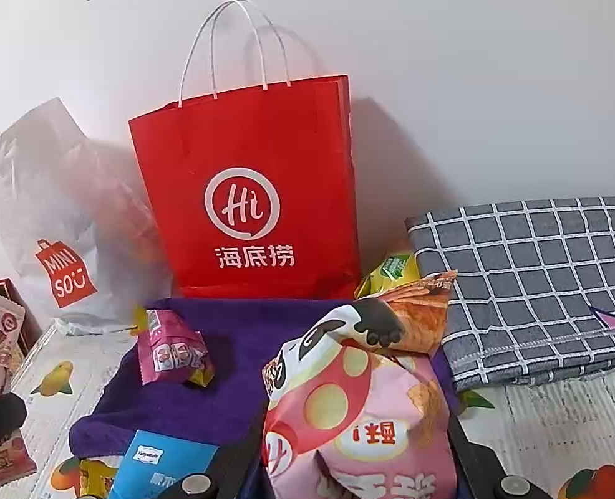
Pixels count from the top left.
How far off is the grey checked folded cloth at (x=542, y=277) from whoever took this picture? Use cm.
About 39.2 cm.

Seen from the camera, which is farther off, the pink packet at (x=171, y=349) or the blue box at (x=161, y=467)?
The pink packet is further.

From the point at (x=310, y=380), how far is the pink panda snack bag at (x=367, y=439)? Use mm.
I'd say 20 mm.

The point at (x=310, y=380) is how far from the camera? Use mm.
The depth is 86 mm.

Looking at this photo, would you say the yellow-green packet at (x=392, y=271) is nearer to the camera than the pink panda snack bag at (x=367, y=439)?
no

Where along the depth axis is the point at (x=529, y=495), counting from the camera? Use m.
The camera is 0.056 m from the point at (x=529, y=495).

